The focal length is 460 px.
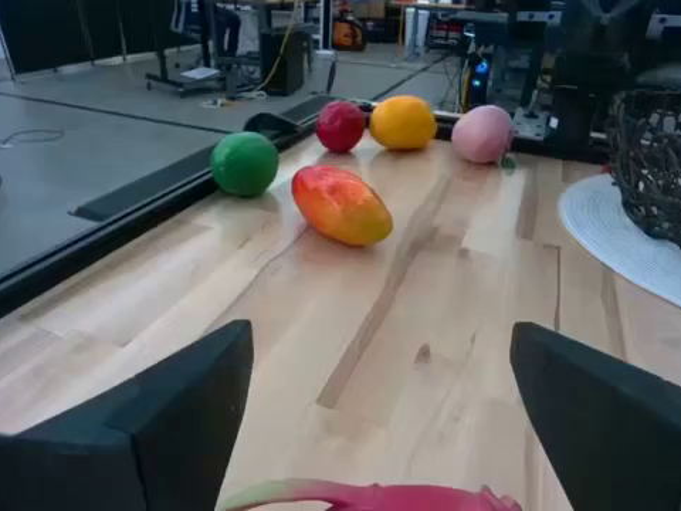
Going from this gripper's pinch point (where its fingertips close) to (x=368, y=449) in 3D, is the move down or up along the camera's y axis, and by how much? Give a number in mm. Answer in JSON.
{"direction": "down", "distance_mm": 88}

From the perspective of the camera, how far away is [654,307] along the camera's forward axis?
36.2 centimetres

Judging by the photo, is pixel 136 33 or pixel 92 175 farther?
pixel 136 33

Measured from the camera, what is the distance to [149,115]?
313.3 centimetres

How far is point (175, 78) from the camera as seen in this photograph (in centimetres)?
364.9

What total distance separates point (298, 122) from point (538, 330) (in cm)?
60.3

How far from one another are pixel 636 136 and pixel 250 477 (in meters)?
0.438

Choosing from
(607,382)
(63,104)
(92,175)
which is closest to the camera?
(607,382)

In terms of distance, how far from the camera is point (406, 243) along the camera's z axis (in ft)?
1.408

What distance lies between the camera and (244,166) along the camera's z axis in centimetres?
46.9

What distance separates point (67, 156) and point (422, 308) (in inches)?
110.58

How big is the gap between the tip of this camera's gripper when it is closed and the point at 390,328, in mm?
229

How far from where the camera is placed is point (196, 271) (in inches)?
15.06

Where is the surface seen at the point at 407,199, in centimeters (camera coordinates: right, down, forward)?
(7.4, -6.2, 50.9)

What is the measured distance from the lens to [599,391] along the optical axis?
0.075 metres

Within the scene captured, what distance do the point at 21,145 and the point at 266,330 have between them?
3100 millimetres

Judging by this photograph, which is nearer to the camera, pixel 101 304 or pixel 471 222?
pixel 101 304

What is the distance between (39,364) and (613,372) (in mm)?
333

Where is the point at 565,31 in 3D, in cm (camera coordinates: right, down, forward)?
(23.0, -22.8, 46.7)

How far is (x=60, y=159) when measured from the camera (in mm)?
2560

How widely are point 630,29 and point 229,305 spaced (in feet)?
1.544

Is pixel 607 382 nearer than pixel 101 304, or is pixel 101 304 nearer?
pixel 607 382

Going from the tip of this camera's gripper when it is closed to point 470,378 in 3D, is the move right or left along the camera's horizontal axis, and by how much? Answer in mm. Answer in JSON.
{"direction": "right", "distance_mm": 74}

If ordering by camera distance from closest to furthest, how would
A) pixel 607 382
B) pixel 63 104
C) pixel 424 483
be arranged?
pixel 607 382, pixel 424 483, pixel 63 104

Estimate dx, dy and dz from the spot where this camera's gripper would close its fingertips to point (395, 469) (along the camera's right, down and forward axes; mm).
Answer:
(19, 95, 136)

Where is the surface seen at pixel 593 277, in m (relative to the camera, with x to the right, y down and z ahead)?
(0.219, 0.019, 0.394)

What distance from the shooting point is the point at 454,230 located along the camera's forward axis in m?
0.453
